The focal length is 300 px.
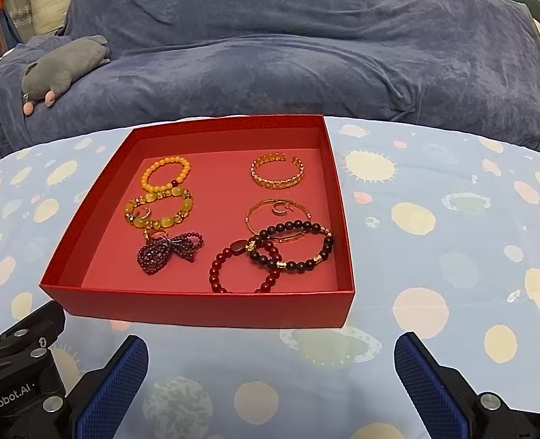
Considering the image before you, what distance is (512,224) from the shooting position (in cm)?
26.9

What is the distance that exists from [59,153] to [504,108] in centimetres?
118.1

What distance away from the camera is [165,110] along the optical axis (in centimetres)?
83.5

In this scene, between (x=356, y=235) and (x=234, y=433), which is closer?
(x=234, y=433)

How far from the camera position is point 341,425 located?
157mm

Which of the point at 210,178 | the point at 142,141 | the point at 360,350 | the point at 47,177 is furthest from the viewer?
the point at 47,177

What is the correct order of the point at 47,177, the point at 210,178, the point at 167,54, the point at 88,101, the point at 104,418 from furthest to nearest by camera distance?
the point at 167,54 → the point at 88,101 → the point at 47,177 → the point at 210,178 → the point at 104,418

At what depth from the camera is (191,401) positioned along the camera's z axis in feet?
0.57

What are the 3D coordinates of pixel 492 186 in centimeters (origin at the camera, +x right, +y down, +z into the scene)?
(28.4, -5.2, 31.6)

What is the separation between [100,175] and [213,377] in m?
0.23

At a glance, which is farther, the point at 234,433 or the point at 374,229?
the point at 374,229

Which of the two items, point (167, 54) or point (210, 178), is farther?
point (167, 54)

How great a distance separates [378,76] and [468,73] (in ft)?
1.10

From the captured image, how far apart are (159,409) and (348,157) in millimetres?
326

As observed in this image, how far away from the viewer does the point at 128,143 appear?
34.3 centimetres

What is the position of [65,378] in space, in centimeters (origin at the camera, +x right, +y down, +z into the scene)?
(-16.7, 12.3, 18.2)

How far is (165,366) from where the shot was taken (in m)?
0.19

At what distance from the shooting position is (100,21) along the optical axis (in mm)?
1108

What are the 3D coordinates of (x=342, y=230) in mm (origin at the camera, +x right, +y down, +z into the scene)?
(52, 7, 219)

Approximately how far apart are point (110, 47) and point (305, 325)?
1534 millimetres

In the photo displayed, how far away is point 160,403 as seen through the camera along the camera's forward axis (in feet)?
0.57

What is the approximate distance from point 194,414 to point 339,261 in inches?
5.99

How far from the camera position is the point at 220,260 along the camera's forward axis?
0.25 meters
